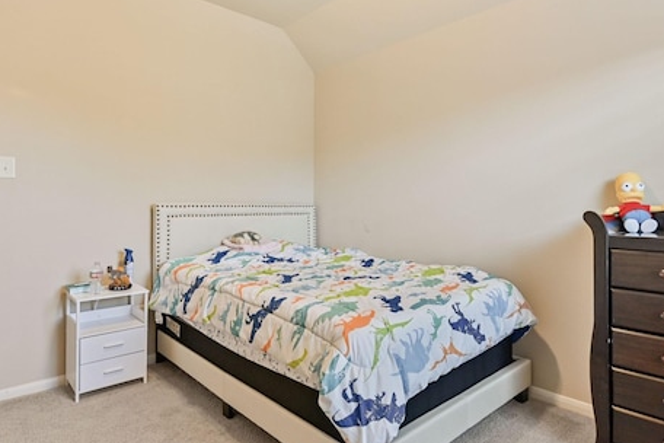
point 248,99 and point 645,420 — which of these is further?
point 248,99

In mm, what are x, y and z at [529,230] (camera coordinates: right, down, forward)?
(1195, 53, 2562)

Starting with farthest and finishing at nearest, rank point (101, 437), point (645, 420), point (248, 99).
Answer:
point (248, 99)
point (101, 437)
point (645, 420)

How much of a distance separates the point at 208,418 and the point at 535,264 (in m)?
2.06

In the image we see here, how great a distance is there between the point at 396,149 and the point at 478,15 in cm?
107

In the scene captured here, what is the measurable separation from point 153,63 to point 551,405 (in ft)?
11.1

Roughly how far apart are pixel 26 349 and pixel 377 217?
2.53 metres

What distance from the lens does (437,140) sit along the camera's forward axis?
9.86 feet

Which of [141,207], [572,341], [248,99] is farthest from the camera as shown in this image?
[248,99]

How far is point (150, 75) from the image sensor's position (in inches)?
115

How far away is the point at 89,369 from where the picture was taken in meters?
2.43

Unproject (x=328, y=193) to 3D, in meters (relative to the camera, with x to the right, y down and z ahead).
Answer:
(-0.04, -0.27, 3.88)

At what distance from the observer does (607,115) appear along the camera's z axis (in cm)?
224

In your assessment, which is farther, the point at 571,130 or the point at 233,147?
the point at 233,147

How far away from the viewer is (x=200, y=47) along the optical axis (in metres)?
3.16

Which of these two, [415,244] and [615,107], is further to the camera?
[415,244]

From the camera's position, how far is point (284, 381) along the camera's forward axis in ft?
6.08

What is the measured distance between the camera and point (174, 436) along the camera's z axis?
2.09 m

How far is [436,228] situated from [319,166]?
139cm

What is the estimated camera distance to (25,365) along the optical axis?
2.51m

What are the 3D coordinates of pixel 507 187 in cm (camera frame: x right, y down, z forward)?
(110, -22, 264)

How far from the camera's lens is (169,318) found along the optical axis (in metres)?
2.82

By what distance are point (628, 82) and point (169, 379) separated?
3188 millimetres
